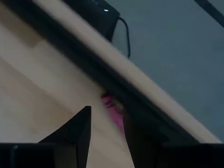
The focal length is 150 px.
* **Aim at the pink crayon at pixel x=115, y=112 image vertical direction:** down
* **gripper lateral delta to the pink crayon at pixel x=115, y=112:** 1.2 cm right
* **the pink crayon at pixel x=115, y=112 forward separation from the gripper tips along the gripper's axis:** 4.1 cm
